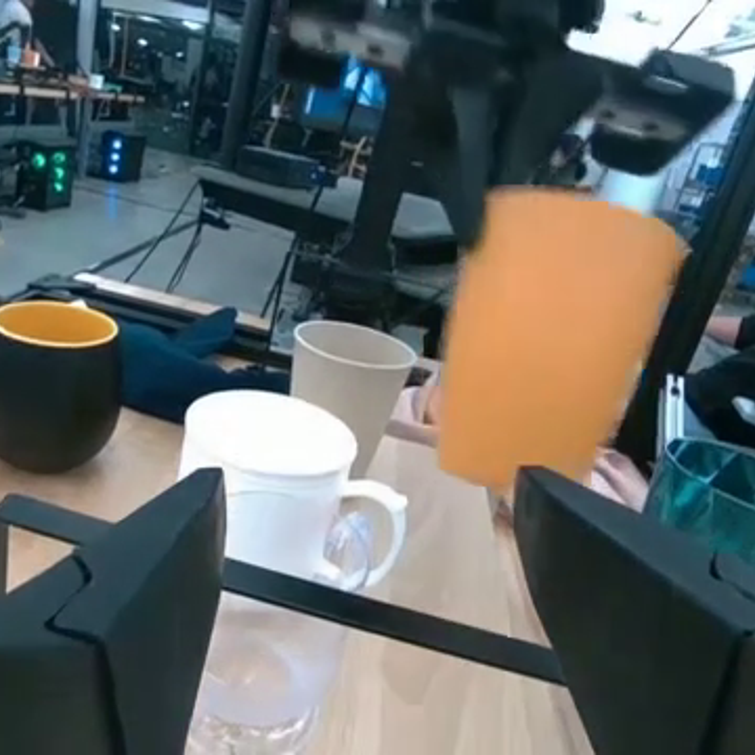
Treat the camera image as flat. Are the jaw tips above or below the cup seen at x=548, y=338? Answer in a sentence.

In the camera image, the jaw tips are below the cup seen at x=548, y=338.

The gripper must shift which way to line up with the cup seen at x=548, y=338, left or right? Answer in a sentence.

In the photo, the cup seen at x=548, y=338 is found to the right of the gripper.

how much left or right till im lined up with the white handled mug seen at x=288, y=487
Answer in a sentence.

The lateral move that lines the hand up with the white handled mug seen at x=288, y=487 is 2.1 centimetres to the left.

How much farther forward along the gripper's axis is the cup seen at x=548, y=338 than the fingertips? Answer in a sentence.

Moving straight along its axis, the tool tip reaches the level of the cup seen at x=548, y=338 after 13.0 centimetres.

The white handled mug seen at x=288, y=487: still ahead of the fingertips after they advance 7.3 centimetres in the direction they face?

Yes

